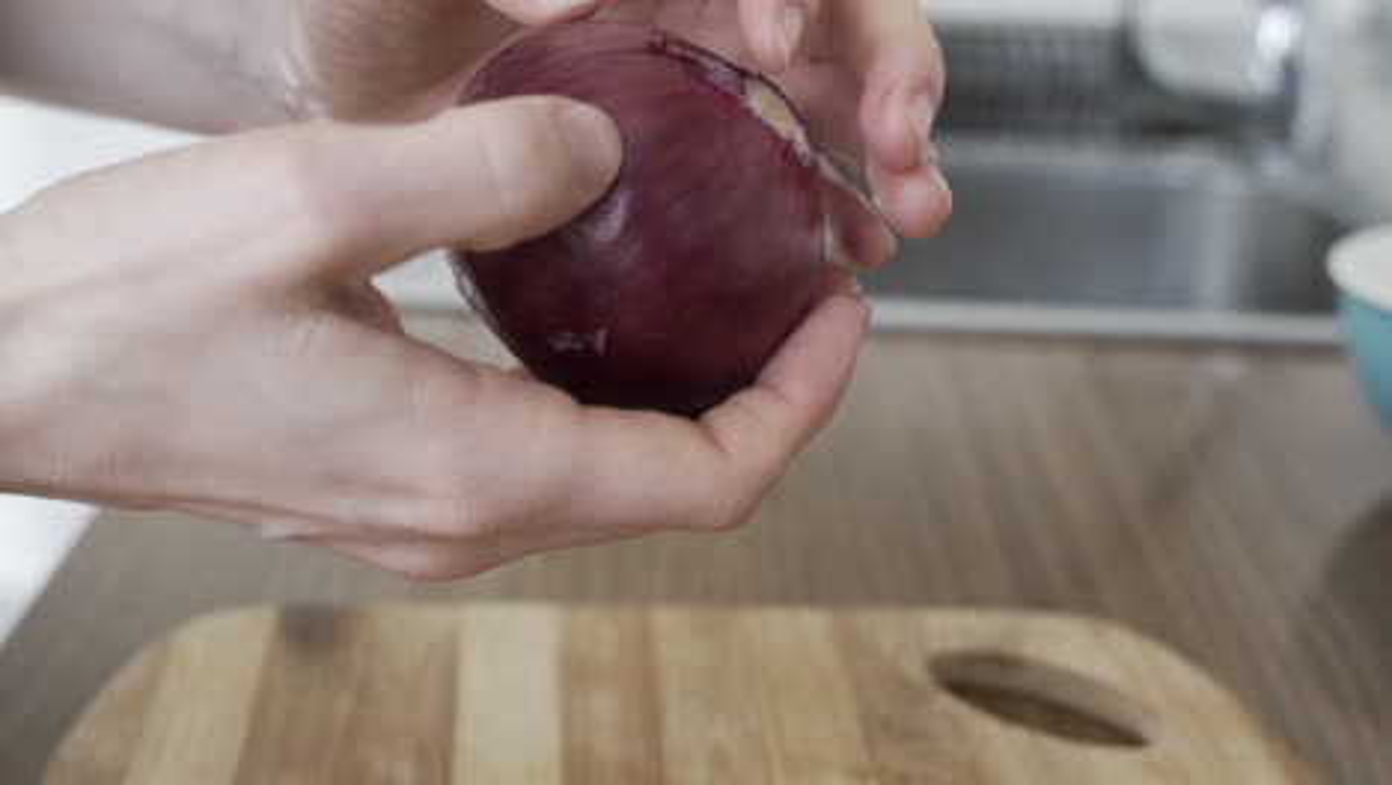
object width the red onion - 8 centimetres
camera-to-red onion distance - 53 centimetres
